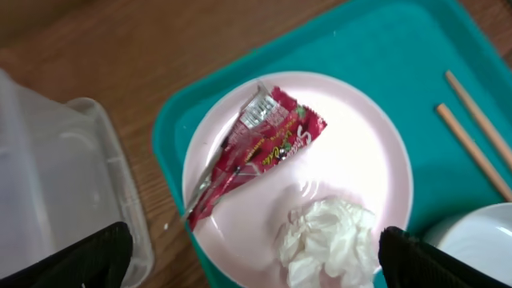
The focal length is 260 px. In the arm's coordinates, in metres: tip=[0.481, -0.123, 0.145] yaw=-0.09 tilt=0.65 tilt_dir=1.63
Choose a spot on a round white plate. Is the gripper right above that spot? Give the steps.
Round white plate: at (351, 152)
Spot straight below the gripper: (272, 211)
Error right in the picture ≈ 0.069 m
Error up in the picture ≈ 0.051 m
Picture right, in the arm's axes = (cos(yaw), sin(yaw)) = (cos(-0.09), sin(-0.09)) = (0.996, -0.090)
Picture up, in the arm's axes = (-sin(yaw), cos(yaw)) = (0.090, 0.996)
Move = error right × picture right + error up × picture up = 0.069 × (0.996, -0.090) + 0.051 × (0.090, 0.996) = (0.073, 0.045) m
Goal = tip + move = (0.481, -0.123) + (0.073, 0.045) = (0.554, -0.078) m
Distance to move = √(0.073² + 0.045²) = 0.086 m
Lined up (within 0.02 m)? 0.086 ≥ 0.02, so no
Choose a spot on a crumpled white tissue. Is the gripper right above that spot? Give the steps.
Crumpled white tissue: at (328, 239)
Spot straight below the gripper: (272, 211)
Error right in the picture ≈ 0.043 m
Error up in the picture ≈ -0.018 m
Picture right, in the arm's axes = (cos(yaw), sin(yaw)) = (cos(-0.09), sin(-0.09)) = (0.996, -0.090)
Picture up, in the arm's axes = (-sin(yaw), cos(yaw)) = (0.090, 0.996)
Move = error right × picture right + error up × picture up = 0.043 × (0.996, -0.090) + (-0.018) × (0.090, 0.996) = (0.041, -0.022) m
Goal = tip + move = (0.481, -0.123) + (0.041, -0.022) = (0.522, -0.145) m
Distance to move = √(0.041² + (-0.022)²) = 0.047 m
Lined up (within 0.02 m)? 0.047 ≥ 0.02, so no
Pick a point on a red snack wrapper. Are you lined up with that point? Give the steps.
Red snack wrapper: at (260, 148)
Spot straight below the gripper: (272, 211)
Error right in the picture ≈ -0.009 m
Error up in the picture ≈ 0.050 m
Picture right, in the arm's axes = (cos(yaw), sin(yaw)) = (cos(-0.09), sin(-0.09)) = (0.996, -0.090)
Picture up, in the arm's axes = (-sin(yaw), cos(yaw)) = (0.090, 0.996)
Move = error right × picture right + error up × picture up = -0.009 × (0.996, -0.090) + 0.050 × (0.090, 0.996) = (-0.004, 0.051) m
Goal = tip + move = (0.481, -0.123) + (-0.004, 0.051) = (0.477, -0.072) m
Distance to move = √((-0.004)² + 0.051²) = 0.051 m
Lined up (within 0.02 m)? 0.051 ≥ 0.02, so no
